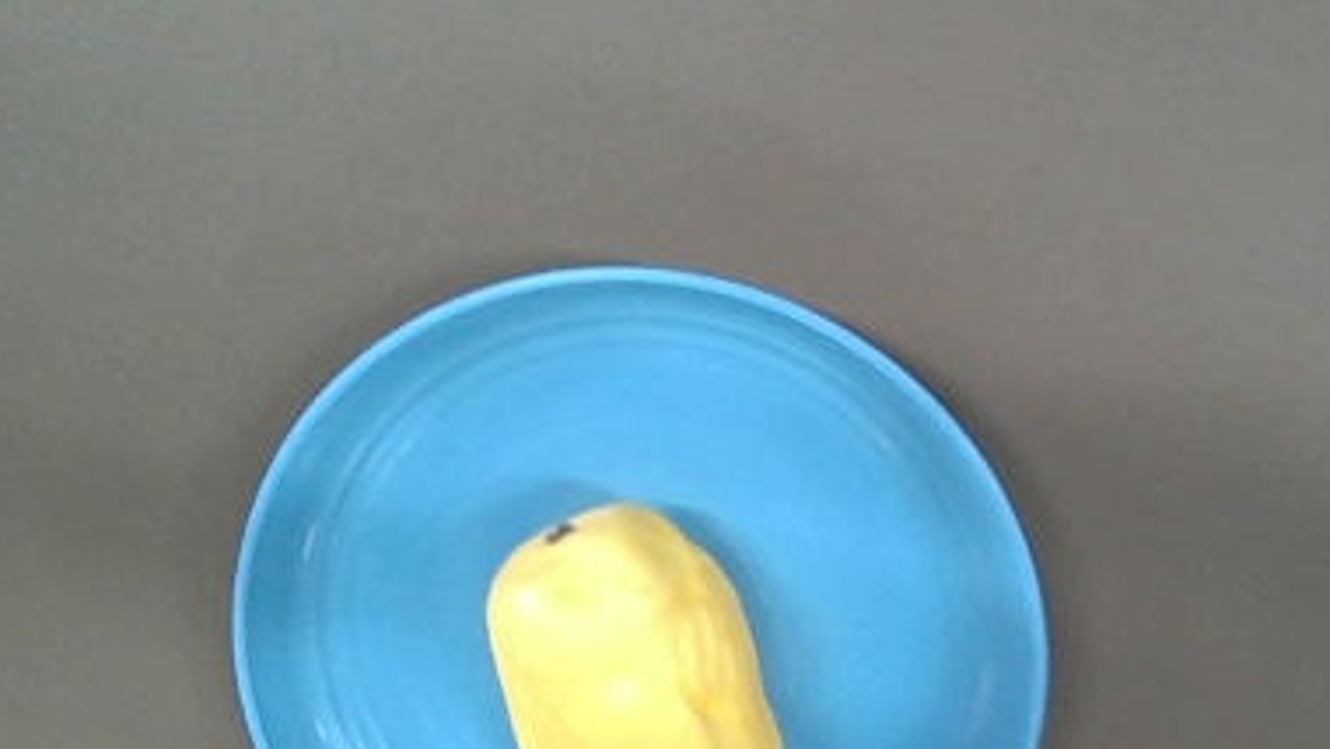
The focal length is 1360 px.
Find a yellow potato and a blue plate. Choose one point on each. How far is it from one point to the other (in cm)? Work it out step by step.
Yellow potato: at (617, 624), depth ≈ 29.7 cm
Blue plate: at (533, 400), depth ≈ 32.6 cm
Offset in the image plane ≈ 5.8 cm
Depth offset = 32.6 − 29.7 = 2.9 cm
Total distance = √(offset in the image plane² + depth offset²) = √(5.8² + 2.9²) = 6.5 cm
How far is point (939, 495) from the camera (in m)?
0.32
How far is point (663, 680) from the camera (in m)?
0.30
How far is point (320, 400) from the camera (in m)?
0.30
